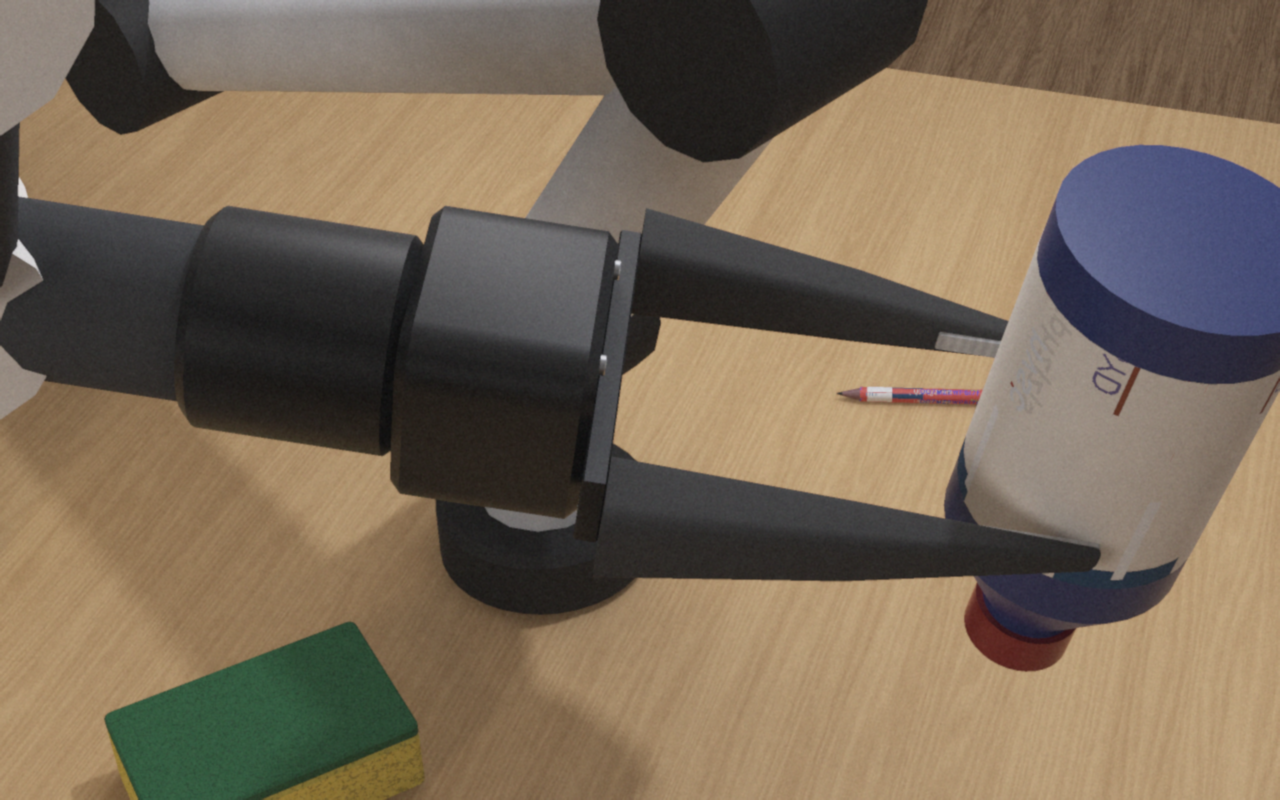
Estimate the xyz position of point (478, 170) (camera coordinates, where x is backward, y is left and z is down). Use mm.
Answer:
(-1127, 99, -140)

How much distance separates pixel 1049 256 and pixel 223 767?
0.420 meters

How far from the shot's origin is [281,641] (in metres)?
0.808

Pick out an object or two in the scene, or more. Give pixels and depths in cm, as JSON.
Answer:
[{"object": "sponge", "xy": [274, 729], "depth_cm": 72.1}]

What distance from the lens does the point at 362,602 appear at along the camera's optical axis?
827 mm

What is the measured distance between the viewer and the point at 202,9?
0.803 meters

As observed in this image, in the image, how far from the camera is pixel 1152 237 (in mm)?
414

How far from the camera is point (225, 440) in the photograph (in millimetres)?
921

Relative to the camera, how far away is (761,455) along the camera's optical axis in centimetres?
90.4

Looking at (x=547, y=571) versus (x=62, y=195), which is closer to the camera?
(x=547, y=571)

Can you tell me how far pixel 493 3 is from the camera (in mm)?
660

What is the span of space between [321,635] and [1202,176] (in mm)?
447

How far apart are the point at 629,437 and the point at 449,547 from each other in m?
0.135

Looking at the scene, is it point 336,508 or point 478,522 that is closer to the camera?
point 478,522

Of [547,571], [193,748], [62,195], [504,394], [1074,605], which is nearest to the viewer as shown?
[504,394]

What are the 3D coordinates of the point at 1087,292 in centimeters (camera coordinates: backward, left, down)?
(-40.5, -9.8, -2.4)

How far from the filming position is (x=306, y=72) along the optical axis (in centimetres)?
76.3

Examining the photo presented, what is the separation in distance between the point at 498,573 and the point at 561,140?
425 mm
